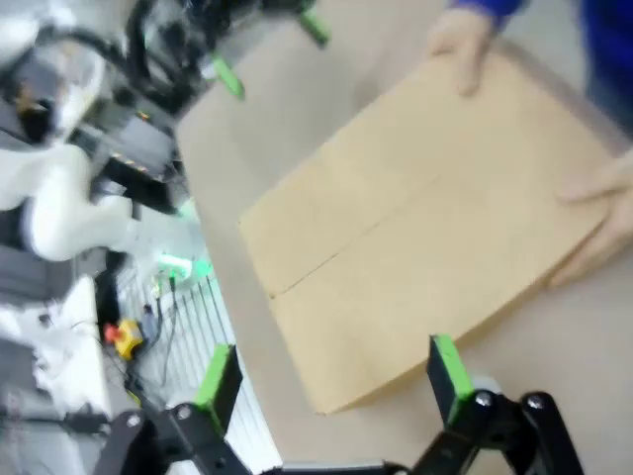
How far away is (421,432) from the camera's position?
346 mm

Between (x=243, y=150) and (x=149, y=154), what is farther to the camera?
(x=149, y=154)

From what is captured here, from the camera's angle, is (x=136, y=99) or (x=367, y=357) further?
(x=136, y=99)

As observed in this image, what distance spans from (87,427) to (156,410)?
8.15 inches

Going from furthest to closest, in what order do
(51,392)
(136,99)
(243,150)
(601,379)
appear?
1. (136,99)
2. (51,392)
3. (243,150)
4. (601,379)

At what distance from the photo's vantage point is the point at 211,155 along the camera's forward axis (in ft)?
2.214

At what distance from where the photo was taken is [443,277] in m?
0.288

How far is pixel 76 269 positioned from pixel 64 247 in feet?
9.668

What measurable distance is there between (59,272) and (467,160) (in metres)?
3.775

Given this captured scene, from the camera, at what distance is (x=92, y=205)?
0.583 meters

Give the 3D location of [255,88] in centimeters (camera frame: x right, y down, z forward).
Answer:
(-12.4, -31.8, 66.7)

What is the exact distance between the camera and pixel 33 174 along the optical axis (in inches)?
20.18

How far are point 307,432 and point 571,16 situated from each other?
719mm

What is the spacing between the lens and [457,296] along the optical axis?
0.911ft

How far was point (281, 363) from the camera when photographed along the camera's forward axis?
463 millimetres

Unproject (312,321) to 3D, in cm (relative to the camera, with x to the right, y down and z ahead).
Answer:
(-0.5, 7.1, 33.6)

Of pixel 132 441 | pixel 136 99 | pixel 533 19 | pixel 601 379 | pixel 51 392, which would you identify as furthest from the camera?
pixel 136 99

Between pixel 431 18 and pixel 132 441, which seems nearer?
pixel 132 441

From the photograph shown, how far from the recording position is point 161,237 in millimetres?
726

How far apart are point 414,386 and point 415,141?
0.262m

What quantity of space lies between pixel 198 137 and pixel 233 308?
40.5 cm

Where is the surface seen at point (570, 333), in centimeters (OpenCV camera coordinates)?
(26.2, 9.1, 29.8)

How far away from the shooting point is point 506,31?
0.418 m
